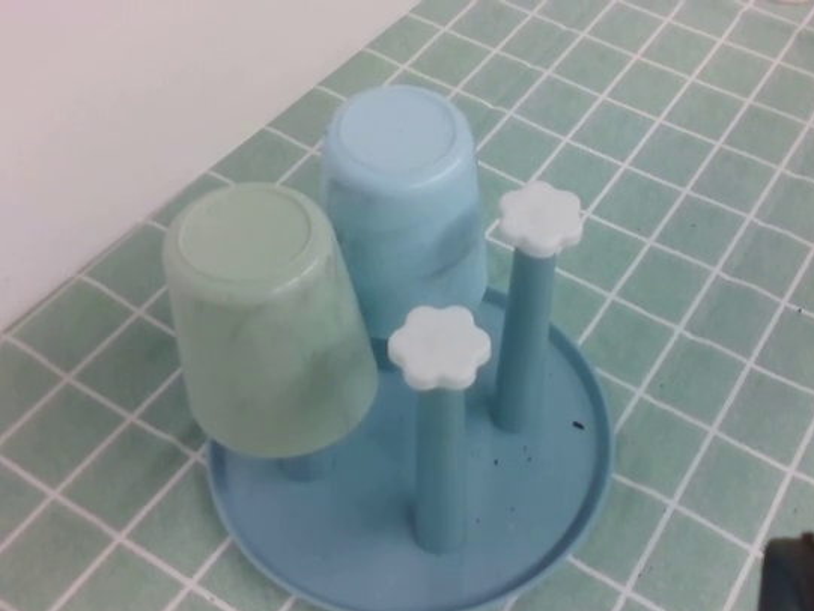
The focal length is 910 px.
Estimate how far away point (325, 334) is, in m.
0.325
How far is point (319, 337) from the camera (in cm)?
32.3
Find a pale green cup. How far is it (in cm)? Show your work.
Location: (273, 316)
Edge pixels: (237, 183), (299, 455)
Span in the image = √((299 − 237)² + (455 − 183)²) = 279 px
Physical span ≈ 10.4 cm
Depth = focal length × physical span ÷ span in the image = 910 × 10.4 ÷ 279 = 33.9 cm
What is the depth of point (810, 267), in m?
0.500
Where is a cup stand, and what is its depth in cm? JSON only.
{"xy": [345, 562], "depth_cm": 38.5}
